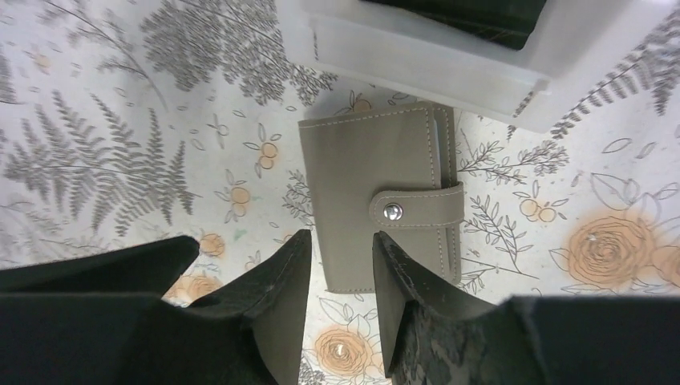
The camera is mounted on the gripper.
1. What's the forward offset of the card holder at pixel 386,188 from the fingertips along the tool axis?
39 mm.
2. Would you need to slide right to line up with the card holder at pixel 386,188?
Yes.
